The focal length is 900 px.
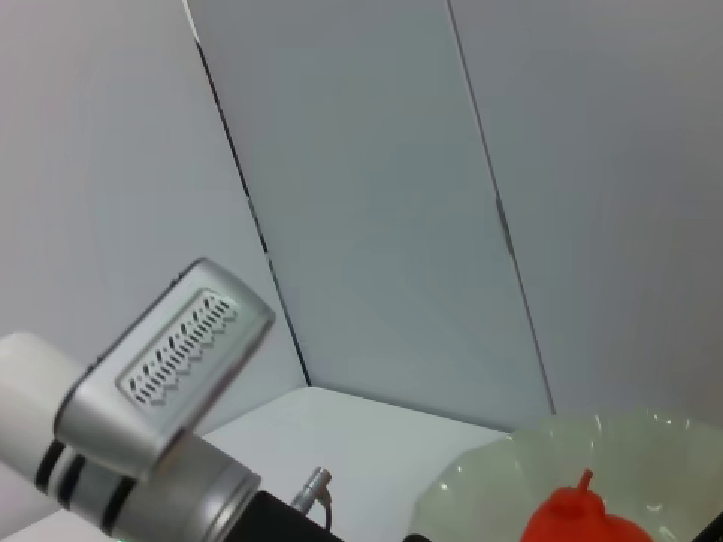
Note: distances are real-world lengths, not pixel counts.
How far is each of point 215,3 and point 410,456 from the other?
49.2 cm

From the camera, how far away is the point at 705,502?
56.2cm

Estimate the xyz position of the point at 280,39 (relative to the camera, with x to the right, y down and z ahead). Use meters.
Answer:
(-0.077, -0.219, 0.860)

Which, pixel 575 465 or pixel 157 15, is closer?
pixel 575 465

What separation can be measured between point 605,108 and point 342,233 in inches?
14.19

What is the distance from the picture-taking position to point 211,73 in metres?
0.99

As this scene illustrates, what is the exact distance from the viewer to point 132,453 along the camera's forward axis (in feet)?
1.28

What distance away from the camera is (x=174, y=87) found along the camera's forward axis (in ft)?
3.19

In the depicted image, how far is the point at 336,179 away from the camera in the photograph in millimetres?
871

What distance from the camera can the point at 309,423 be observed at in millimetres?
946

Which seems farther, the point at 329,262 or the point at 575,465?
the point at 329,262

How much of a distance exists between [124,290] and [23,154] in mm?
165

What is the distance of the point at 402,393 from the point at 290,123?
29.4 cm

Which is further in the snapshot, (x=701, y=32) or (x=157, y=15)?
(x=157, y=15)

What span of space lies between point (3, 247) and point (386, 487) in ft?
1.41

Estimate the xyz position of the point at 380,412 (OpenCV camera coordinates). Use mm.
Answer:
(19, 144, 920)

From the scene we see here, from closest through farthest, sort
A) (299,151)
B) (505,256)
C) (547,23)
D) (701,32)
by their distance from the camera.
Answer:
(701,32)
(547,23)
(505,256)
(299,151)

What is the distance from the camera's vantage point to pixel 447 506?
0.61 m

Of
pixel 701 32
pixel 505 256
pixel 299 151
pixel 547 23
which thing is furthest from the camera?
pixel 299 151

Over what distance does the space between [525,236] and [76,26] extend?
1.682 ft

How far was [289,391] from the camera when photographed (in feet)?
3.47

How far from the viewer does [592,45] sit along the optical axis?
58.2cm

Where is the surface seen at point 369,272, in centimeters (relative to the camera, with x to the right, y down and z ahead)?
(0.8, 0.1, 88.4)
